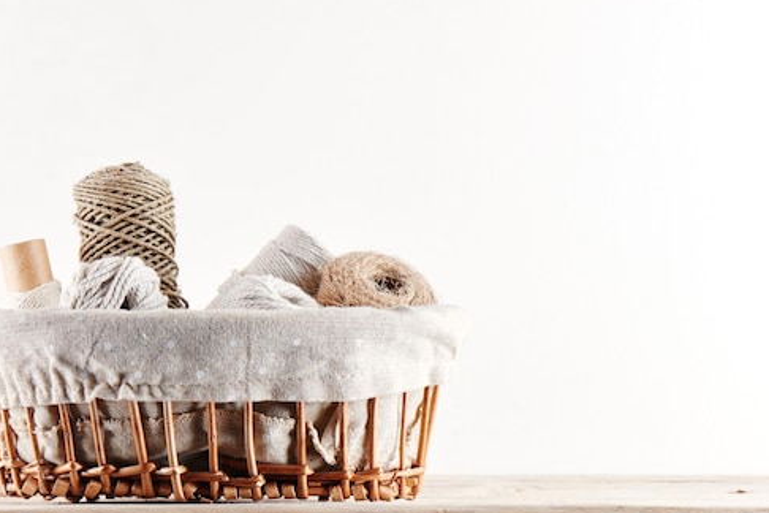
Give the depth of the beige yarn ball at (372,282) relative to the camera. 1.6 metres.
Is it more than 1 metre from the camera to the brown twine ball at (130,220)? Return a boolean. True
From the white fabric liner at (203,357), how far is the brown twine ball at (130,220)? 0.2 metres.
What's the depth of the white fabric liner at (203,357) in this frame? 1.4 metres.
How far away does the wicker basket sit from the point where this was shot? 1.5 metres.
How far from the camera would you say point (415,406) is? 1.5 metres.
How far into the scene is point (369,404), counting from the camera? 1.5 metres.
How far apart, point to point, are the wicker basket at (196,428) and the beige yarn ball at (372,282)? 0.2 metres.
